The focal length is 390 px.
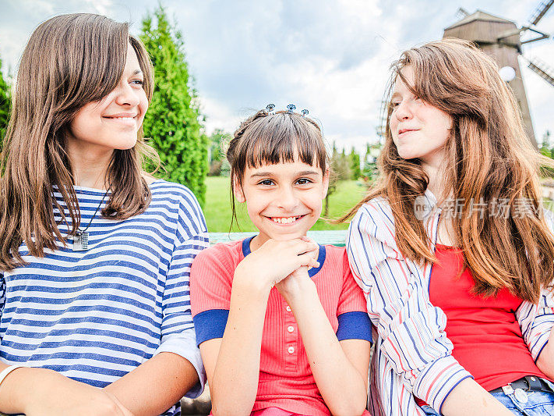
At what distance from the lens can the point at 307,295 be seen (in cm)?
141

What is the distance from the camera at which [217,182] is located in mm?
20266

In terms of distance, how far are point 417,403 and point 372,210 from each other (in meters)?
0.83

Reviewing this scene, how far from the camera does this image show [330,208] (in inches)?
369

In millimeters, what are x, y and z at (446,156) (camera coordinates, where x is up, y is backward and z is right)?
(250, -1909, 821)

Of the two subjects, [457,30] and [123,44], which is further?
[457,30]

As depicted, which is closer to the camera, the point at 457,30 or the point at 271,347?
the point at 271,347

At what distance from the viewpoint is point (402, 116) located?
1.81 metres

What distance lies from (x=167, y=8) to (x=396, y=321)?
233 inches

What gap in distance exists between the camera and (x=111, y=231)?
1.64 meters

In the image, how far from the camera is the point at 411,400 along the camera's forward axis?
157 centimetres

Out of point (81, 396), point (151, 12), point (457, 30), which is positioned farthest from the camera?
point (457, 30)

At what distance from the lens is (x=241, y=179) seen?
1650mm

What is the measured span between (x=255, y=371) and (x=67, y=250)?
0.91 metres

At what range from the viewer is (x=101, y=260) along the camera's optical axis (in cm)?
156

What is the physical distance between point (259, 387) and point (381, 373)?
21.8 inches

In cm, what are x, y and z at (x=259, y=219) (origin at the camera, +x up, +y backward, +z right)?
(-5, -155, -7)

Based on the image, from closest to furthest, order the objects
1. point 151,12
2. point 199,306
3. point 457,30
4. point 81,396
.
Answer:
point 81,396 → point 199,306 → point 151,12 → point 457,30

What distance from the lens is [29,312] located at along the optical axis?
150cm

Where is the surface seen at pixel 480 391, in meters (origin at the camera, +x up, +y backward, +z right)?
(-0.66, -1.42, 0.74)

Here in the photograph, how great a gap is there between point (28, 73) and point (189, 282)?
1.08 m

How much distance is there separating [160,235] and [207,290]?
1.09 ft
